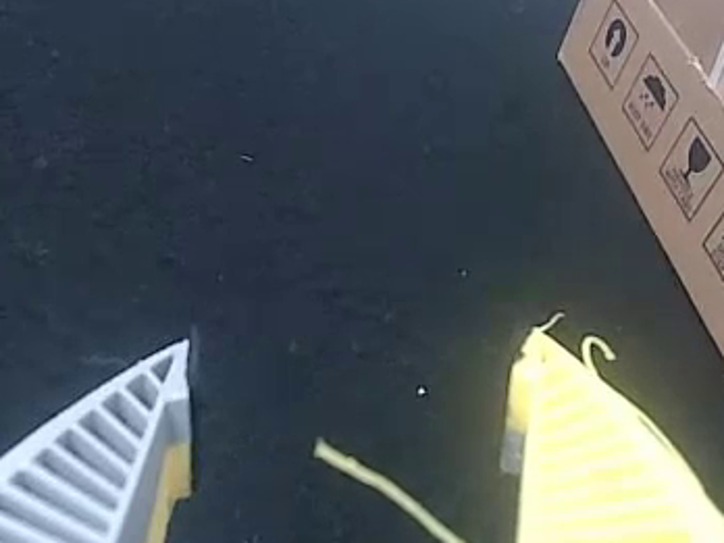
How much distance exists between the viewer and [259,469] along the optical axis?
223 mm

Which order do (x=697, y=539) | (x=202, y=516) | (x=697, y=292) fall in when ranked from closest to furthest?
(x=697, y=539), (x=202, y=516), (x=697, y=292)

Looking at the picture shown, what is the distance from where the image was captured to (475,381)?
9.98 inches

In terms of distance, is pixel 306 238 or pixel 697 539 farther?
pixel 306 238

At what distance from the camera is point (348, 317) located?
0.257 meters

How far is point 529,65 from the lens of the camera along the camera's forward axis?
1.150ft

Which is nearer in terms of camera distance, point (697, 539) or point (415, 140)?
point (697, 539)

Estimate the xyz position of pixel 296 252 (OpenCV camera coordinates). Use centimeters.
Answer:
(-1.9, -0.5, 26.8)

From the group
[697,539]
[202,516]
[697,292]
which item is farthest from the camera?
[697,292]

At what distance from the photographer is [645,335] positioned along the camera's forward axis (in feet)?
0.908

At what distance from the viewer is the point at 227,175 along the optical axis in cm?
28.1

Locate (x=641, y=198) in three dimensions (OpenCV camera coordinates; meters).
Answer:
(0.090, -0.024, 0.310)

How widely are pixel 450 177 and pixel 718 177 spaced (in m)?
0.078

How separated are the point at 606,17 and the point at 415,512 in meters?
0.189

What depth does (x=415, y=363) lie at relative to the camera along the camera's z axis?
0.828ft

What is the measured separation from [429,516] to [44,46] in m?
0.191

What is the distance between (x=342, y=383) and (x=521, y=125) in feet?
0.424

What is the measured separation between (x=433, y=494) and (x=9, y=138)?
0.157 metres

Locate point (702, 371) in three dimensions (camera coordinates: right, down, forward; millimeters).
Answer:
(94, 27, 273)

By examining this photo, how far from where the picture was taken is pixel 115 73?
29.9 cm

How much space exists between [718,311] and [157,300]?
0.514 ft

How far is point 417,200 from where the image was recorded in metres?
0.292
